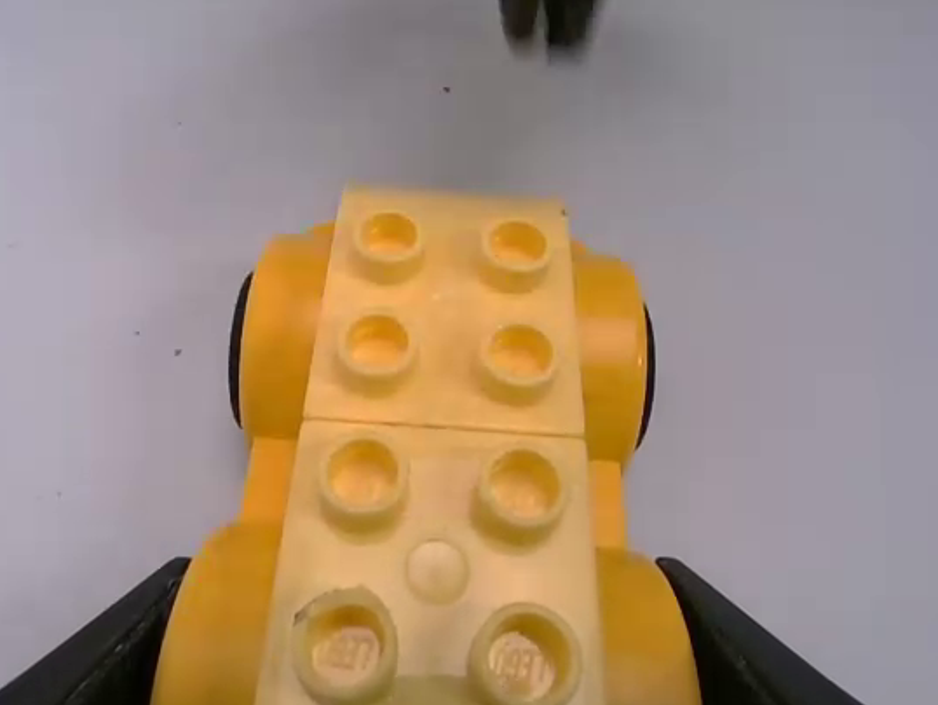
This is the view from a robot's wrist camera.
Give the two-axis move, ignoring depth, that centers the gripper on the pale yellow block at column 445, row 328.

Right by 3 mm / up by 39 mm.

